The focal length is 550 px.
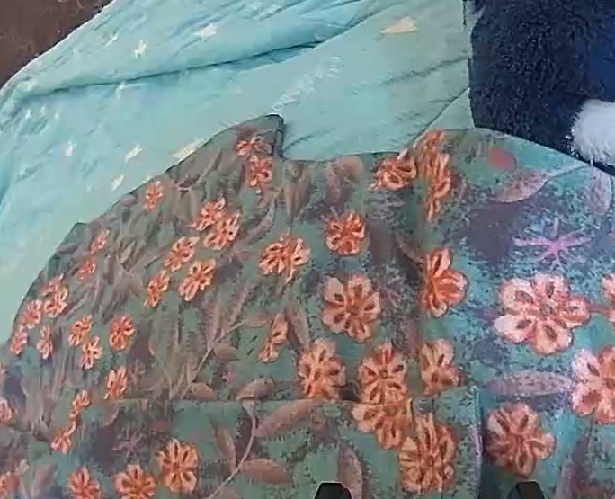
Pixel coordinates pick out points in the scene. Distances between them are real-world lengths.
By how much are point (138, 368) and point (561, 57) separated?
0.202 metres

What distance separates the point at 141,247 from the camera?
0.952 ft

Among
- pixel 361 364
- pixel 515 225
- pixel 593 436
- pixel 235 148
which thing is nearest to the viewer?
pixel 593 436

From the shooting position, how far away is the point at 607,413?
10.6 centimetres

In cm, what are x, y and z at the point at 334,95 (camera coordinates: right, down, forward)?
(1.1, -7.8, 27.5)

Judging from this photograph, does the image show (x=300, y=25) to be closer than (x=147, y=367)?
No

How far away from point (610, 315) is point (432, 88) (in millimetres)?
144

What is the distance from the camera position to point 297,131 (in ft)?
0.889

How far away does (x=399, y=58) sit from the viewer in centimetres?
26.3

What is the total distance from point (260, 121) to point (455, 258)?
17.5 cm

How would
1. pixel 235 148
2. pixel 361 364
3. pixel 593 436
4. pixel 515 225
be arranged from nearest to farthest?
1. pixel 593 436
2. pixel 515 225
3. pixel 361 364
4. pixel 235 148

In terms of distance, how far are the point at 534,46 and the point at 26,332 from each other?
32.9 centimetres

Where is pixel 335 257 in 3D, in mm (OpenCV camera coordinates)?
(9, 3, 183)

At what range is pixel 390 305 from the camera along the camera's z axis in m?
0.157

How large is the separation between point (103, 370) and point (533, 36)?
0.750 ft

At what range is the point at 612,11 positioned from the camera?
0.097m

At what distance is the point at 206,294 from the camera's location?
227 millimetres

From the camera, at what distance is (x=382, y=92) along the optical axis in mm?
249

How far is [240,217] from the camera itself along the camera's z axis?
242mm

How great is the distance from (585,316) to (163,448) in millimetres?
153

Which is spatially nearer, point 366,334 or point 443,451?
point 443,451

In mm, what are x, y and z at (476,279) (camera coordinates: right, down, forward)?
(41, 7, 132)
